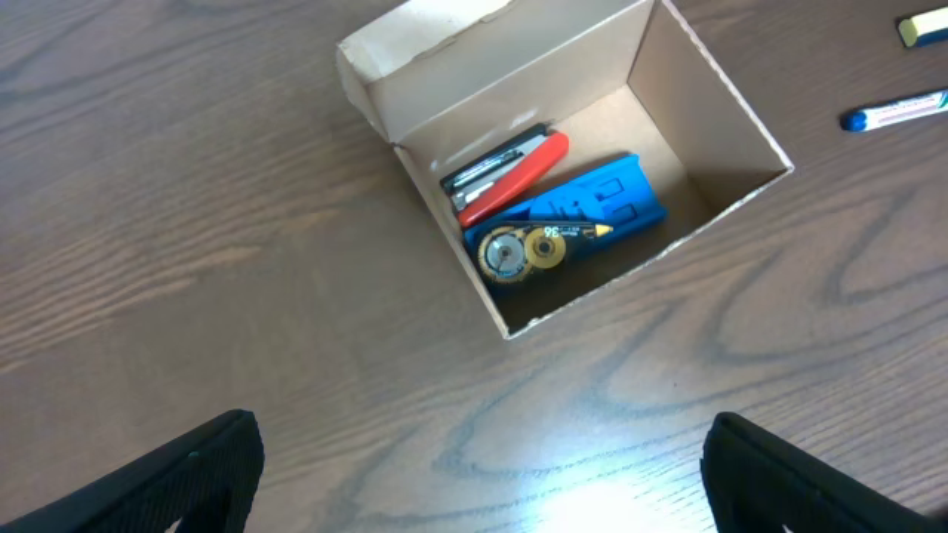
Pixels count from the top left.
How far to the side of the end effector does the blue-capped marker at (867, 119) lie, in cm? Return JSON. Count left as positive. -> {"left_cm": -28.8}
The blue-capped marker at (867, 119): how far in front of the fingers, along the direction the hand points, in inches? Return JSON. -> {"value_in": 11.6}
